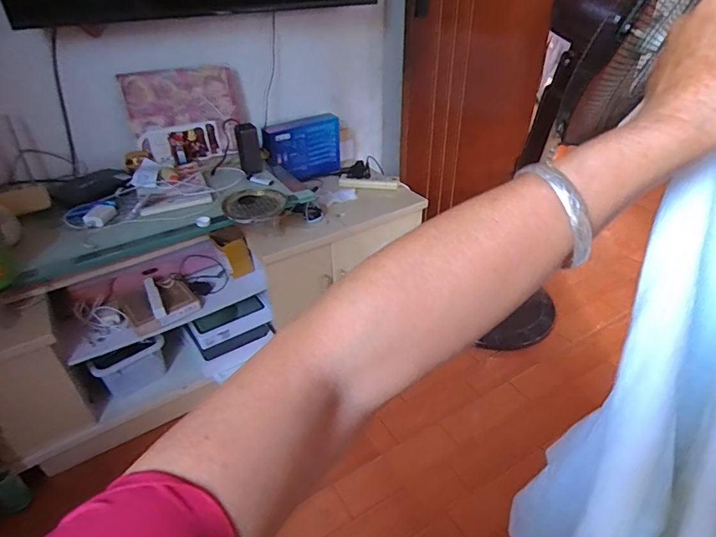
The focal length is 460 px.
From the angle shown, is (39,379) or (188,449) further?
(39,379)

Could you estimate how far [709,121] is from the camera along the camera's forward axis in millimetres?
220

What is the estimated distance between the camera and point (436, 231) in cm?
23.3

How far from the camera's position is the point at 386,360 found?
23.1 centimetres

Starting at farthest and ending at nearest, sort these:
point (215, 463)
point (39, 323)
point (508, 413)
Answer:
point (508, 413)
point (39, 323)
point (215, 463)

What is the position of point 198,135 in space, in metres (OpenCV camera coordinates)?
(-0.475, -0.395, 1.360)

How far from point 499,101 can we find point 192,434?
7.184 ft

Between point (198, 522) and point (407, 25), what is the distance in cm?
166.1

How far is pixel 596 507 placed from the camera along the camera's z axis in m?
0.303

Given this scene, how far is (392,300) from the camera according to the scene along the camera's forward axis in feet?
0.732

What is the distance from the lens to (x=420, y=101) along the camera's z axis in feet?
5.629

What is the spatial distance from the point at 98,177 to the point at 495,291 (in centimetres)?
129.5

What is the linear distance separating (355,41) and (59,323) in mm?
1252

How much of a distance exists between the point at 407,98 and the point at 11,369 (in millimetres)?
1439

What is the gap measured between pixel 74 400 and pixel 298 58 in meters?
1.174

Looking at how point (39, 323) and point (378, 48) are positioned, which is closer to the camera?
point (39, 323)

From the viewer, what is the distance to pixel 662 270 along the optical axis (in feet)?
0.987

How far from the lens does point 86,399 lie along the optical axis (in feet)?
3.715

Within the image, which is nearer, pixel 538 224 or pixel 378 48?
pixel 538 224

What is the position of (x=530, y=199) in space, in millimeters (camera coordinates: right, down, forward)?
(88, -35, 232)

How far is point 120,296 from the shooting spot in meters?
1.255

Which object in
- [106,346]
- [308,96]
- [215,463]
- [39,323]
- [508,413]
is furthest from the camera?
[308,96]

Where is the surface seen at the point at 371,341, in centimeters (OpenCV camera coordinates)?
(0.6, 3.6, 22.4)
